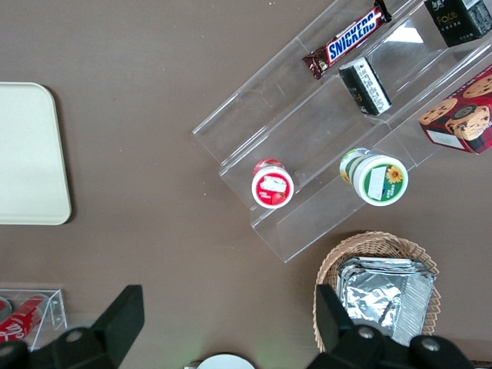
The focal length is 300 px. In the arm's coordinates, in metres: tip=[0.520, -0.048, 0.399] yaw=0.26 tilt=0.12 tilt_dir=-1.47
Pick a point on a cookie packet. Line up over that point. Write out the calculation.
Cookie packet: pixel (458, 123)
Spot straight below the gripper: (249, 160)
Gap right in the image ≈ 0.227 m
Gap up in the image ≈ 0.072 m
Image right, in the arm's axes = (cos(yaw), sin(yaw)) = (cos(0.26), sin(0.26)) = (0.966, 0.257)
Image up, in the arm's axes = (-sin(yaw), cos(yaw)) = (-0.257, 0.966)
Move = gap right × image right + gap up × image up = 0.227 × (0.966, 0.257) + 0.072 × (-0.257, 0.966) = (0.201, 0.128) m
Target = tip + move = (0.520, -0.048) + (0.201, 0.128) = (0.721, 0.080) m
Distance to move = √(0.201² + 0.128²) = 0.238 m
Already lined up (within 0.02 m)? 0.238 ≥ 0.02, so no
